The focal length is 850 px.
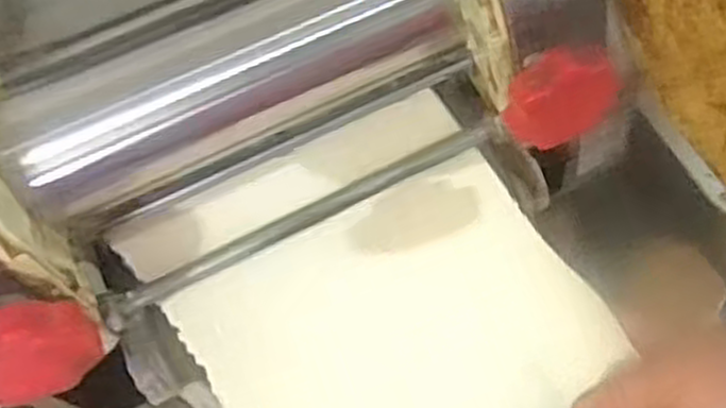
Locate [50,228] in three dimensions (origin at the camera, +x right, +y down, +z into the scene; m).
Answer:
(-0.117, 0.009, 0.355)

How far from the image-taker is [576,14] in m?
0.321

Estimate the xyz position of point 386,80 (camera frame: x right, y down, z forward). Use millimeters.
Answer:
(13, -57, 391)

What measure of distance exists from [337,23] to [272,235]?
0.098 meters

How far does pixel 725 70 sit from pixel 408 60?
256 millimetres

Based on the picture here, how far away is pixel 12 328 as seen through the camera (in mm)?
307

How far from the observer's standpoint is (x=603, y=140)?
426 millimetres

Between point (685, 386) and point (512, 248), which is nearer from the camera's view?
point (685, 386)

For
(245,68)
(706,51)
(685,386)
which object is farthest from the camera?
(706,51)

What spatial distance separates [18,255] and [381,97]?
0.164 metres

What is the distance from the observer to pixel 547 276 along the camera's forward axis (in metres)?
0.374

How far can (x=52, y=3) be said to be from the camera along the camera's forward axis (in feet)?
1.277

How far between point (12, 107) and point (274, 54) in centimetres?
10.0

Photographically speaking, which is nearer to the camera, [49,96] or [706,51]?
[49,96]

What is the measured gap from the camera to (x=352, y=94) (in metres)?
0.393

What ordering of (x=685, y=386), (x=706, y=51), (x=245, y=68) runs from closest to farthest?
(x=685, y=386)
(x=245, y=68)
(x=706, y=51)

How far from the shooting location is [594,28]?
1.082ft

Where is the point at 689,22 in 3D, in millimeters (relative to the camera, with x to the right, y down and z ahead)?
(204, -114, 500)

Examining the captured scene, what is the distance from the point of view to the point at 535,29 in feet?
1.046

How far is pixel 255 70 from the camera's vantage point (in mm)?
369

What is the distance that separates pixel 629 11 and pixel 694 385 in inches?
10.77

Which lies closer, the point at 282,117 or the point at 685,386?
the point at 685,386

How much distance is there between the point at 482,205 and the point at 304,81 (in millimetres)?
97
